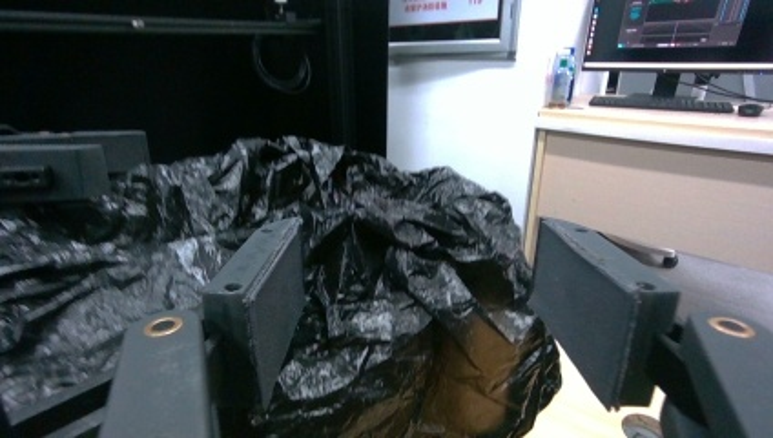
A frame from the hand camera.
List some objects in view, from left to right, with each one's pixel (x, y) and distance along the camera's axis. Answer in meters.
framed wall sign: [418, 28], 1.589 m
black keyboard: [608, 101], 1.485 m
computer monitor: [668, 39], 1.418 m
black computer mouse: [744, 110], 1.225 m

